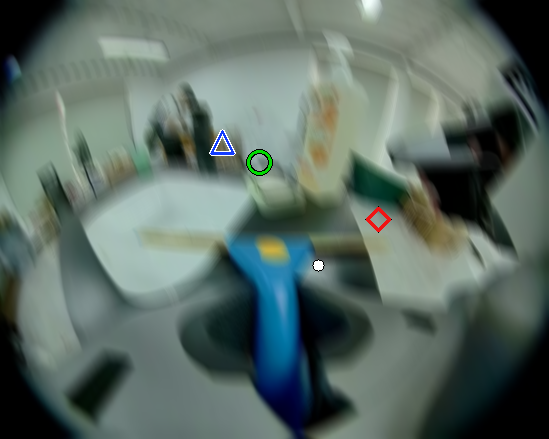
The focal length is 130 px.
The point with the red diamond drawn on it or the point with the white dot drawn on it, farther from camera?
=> the point with the red diamond drawn on it
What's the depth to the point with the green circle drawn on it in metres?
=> ~2.54 m
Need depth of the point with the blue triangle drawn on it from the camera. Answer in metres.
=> ~2.73 m
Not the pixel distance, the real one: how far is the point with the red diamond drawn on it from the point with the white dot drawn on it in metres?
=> ~2.25 m
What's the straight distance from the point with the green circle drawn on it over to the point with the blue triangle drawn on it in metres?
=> ~1.14 m
